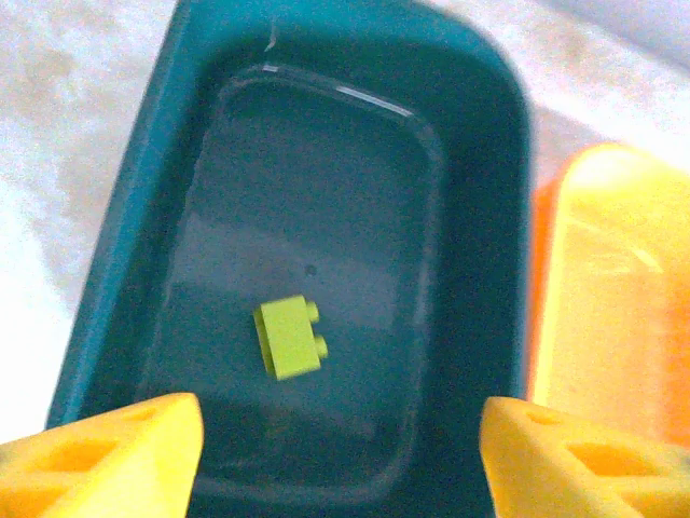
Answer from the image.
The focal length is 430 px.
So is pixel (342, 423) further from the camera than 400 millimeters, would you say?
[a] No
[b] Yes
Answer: a
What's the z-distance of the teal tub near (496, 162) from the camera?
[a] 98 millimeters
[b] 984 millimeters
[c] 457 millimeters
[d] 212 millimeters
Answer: d
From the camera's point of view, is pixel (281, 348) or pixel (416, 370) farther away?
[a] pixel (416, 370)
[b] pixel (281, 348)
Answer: a
